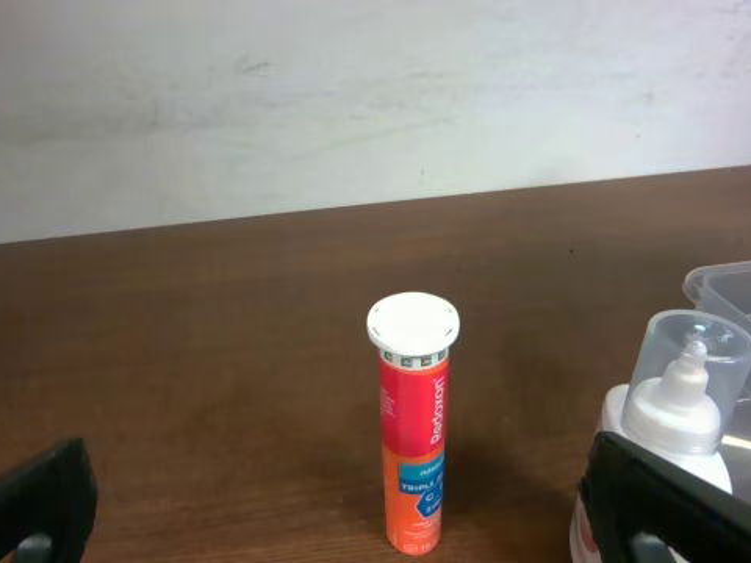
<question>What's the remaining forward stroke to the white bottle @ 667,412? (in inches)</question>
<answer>3.0 inches</answer>
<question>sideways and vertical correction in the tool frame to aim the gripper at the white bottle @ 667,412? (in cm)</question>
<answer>right: 12.0 centimeters, down: 5.3 centimeters</answer>
